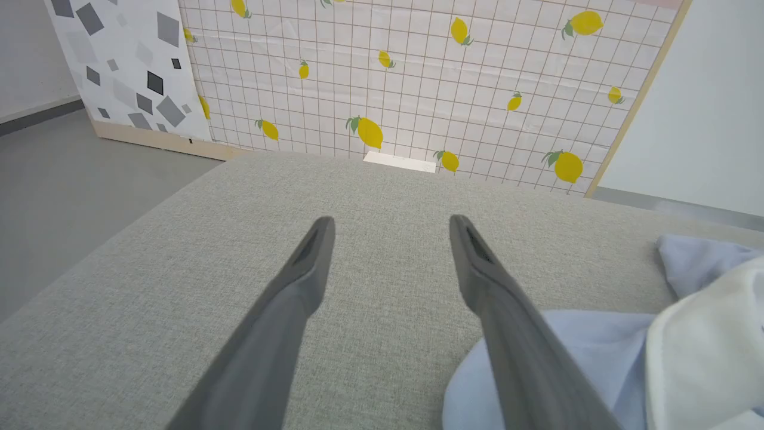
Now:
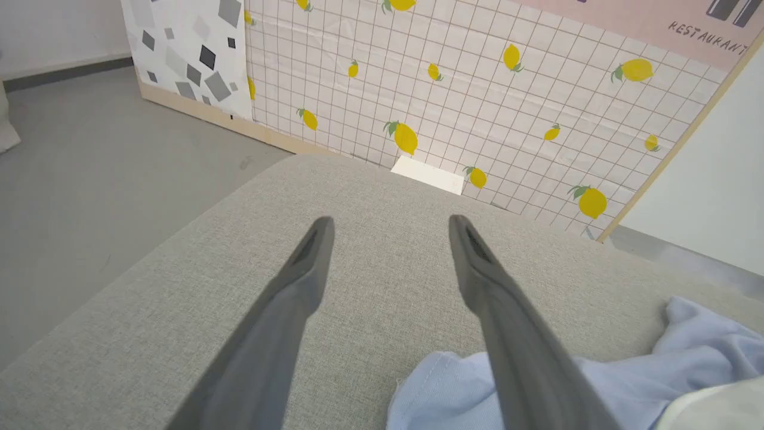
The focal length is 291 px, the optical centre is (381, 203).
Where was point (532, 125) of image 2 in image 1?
[493, 97]
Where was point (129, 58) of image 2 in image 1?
[79, 99]
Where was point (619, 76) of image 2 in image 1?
[570, 32]
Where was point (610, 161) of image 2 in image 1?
[577, 121]
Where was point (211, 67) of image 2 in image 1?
[160, 92]
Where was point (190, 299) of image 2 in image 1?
[92, 318]
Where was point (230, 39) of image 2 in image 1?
[174, 60]
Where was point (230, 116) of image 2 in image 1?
[189, 140]
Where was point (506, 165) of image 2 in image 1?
[475, 143]
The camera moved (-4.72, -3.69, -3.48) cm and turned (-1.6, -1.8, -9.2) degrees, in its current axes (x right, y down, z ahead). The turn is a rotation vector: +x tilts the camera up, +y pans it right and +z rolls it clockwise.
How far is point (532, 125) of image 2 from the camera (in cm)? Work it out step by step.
Same point in image 1: (493, 97)
Lens distortion: small
Corrected for the turn = (493, 97) rotated by (1.6, 1.8, 9.2) degrees = (521, 107)
Parallax in y = 107 - 125 = -18 px
Pixels from centre = 107 - 203 = -96 px
Depth = (focal length * move down - pixels from centre * move ahead) / parallax = (291 * (-3.69) - (-96) * (-3.48)) / (-18) = (-1073.79 - 334.08) / (-18) = -1407.87 / (-18) = 78.2 cm
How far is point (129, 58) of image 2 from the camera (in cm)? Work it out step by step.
Same point in image 1: (79, 99)
Lens distortion: too large to triangulate
Depth by eye ≈ 136.6 cm
